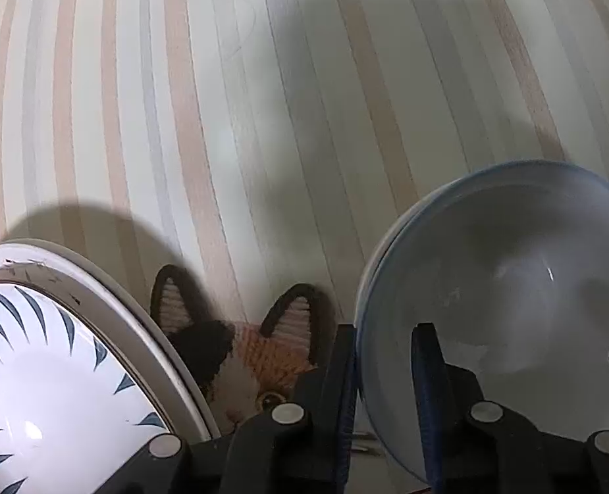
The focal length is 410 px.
distance the cat-shaped coaster near column 241, row 349 to point column 330, row 475: 12.9 cm
distance the striped cloth near column 312, row 80 to point column 565, row 227: 13.5 cm
distance point column 525, row 4 to point column 469, row 127: 9.4 cm
distance point column 345, row 141 to point column 182, row 86: 9.2 cm
farther object (the striped cloth near column 312, row 80 | point column 583, row 309): the striped cloth near column 312, row 80
depth diff point column 345, row 141 - point column 330, row 475: 11.9 cm
camera-to-cat-shaped coaster near column 241, row 349 distance: 19.0 cm
camera depth of point column 565, row 227: 12.5 cm
